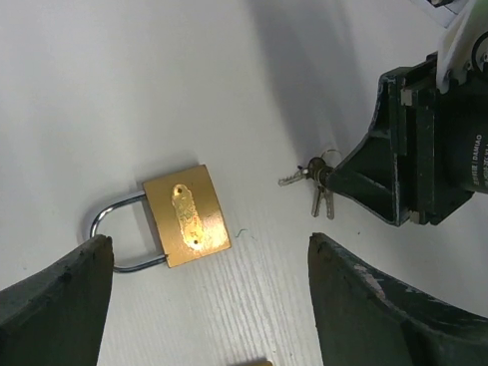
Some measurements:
Q: From the camera's view, to sweep the padlock shackle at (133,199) away from the gripper, do you sweep to the left?
A: Yes.
Q: Is the padlock shackle lost if only the left half of the frame is kept?
A: No.
